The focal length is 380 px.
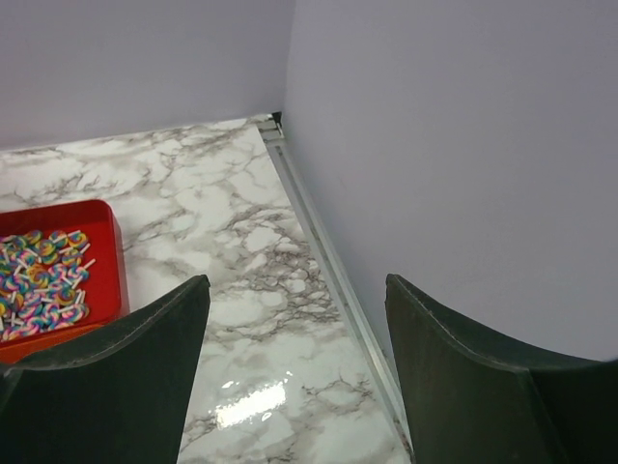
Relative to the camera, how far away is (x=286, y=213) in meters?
0.640

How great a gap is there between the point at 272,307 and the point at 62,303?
0.276 metres

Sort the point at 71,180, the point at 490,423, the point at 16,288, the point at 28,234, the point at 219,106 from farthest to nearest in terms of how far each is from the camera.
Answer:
the point at 219,106 → the point at 71,180 → the point at 28,234 → the point at 16,288 → the point at 490,423

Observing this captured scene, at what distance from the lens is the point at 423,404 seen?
0.331 feet

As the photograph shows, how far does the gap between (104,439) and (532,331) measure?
346 millimetres

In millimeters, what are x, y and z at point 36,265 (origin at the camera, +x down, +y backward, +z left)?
(42, -506, 372)

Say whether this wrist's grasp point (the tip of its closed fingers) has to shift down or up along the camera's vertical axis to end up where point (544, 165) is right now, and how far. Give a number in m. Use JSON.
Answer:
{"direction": "up", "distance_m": 0.072}

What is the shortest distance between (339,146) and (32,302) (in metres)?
0.466

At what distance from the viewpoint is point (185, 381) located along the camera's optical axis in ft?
0.401

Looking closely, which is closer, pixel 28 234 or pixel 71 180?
pixel 28 234

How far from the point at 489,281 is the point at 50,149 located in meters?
0.691

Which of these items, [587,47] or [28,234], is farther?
[28,234]

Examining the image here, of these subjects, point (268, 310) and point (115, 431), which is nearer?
point (115, 431)

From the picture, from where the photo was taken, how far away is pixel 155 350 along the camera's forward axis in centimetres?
9.9

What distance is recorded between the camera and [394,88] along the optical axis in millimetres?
427

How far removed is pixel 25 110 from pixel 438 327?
71.2cm

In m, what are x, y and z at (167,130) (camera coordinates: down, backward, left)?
(-0.191, -0.695, 0.265)

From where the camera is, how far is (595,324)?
276 mm

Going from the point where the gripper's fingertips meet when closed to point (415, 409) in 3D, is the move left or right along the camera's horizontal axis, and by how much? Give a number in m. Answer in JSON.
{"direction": "right", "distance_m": 0.036}

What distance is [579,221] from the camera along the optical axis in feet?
0.887

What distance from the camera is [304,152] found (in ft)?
2.319

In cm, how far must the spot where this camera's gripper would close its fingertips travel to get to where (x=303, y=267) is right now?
44.4

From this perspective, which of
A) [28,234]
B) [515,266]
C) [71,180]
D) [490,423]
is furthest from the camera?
[71,180]

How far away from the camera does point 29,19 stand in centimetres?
48.4

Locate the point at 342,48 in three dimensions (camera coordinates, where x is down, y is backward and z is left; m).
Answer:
(-0.248, -0.506, -0.041)

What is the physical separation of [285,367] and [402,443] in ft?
0.582

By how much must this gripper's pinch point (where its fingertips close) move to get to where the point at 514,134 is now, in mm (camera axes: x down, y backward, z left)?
(-100, -154, -170)
